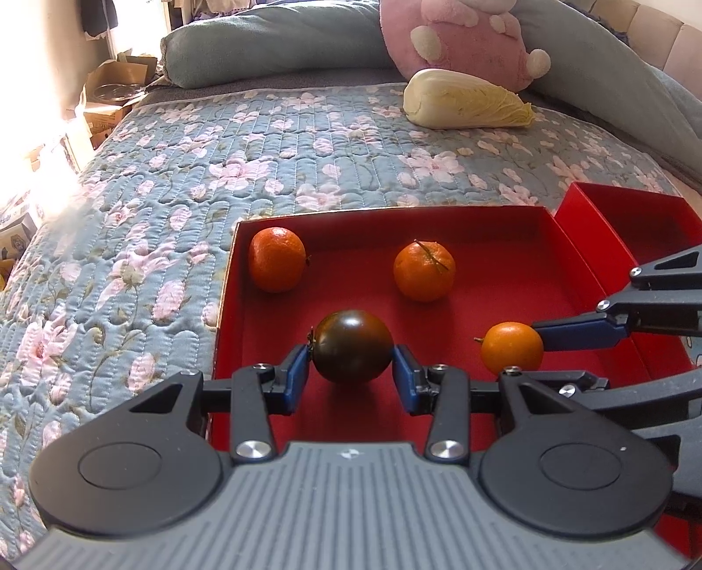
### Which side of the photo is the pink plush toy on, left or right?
Right.

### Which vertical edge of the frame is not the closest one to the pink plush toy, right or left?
Left.

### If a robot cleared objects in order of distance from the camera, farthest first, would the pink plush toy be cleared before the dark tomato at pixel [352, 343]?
Yes.

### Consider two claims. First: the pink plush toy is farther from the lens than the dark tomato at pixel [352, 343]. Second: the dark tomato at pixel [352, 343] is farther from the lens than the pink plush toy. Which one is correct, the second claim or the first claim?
The first claim.

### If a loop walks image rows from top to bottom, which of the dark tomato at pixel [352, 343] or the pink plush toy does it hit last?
The dark tomato.

